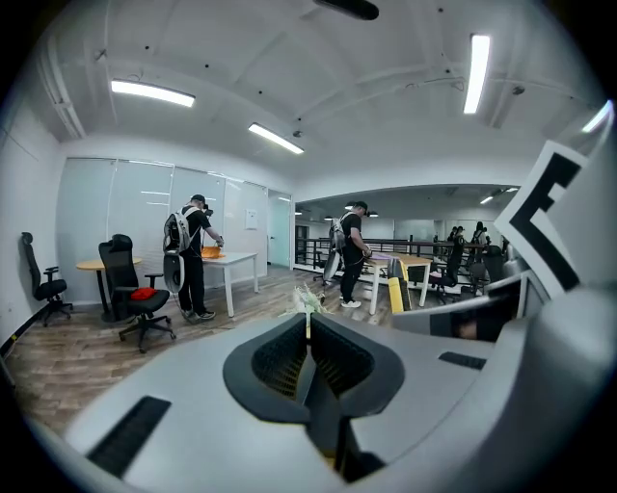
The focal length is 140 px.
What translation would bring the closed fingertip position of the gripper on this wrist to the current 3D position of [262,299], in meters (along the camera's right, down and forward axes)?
(-0.721, 0.820, 2.068)

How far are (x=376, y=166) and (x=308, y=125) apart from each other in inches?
67.95

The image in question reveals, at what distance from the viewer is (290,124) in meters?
2.558

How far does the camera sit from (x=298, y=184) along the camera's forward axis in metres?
4.228

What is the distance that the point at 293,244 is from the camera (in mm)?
4355

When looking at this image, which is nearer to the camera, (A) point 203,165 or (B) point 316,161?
(A) point 203,165

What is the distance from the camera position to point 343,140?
311.5cm

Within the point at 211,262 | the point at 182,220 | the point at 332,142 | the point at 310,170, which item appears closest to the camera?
the point at 182,220

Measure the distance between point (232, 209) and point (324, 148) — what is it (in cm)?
280.7

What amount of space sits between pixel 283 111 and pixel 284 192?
2.062m

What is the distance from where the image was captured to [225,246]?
271.4 cm

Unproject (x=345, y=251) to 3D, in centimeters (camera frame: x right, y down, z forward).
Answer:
(49.1, 8.8, 185.6)

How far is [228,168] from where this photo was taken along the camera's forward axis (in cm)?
267.2

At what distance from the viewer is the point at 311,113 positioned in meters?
2.340

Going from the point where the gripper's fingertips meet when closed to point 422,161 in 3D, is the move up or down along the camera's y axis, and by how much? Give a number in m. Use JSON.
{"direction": "up", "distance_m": 1.675}

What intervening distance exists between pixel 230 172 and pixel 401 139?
3.653 metres

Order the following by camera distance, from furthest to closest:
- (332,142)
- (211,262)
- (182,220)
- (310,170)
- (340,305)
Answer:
1. (310,170)
2. (332,142)
3. (340,305)
4. (211,262)
5. (182,220)

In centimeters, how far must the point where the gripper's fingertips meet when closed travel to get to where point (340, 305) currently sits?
210.4

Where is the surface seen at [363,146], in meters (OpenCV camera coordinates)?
(1.285, -2.257, 2.851)

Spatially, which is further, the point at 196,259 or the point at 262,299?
the point at 262,299

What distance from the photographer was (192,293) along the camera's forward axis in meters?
1.357

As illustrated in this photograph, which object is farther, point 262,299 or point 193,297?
point 262,299

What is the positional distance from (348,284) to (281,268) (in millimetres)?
2896

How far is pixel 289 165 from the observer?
3990 mm

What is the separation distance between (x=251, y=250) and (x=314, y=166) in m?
2.842

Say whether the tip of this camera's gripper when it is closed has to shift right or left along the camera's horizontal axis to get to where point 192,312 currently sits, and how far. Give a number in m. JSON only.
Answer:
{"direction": "left", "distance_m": 1.399}

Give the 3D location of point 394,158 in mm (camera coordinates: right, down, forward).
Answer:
(1792, -1792, 2486)
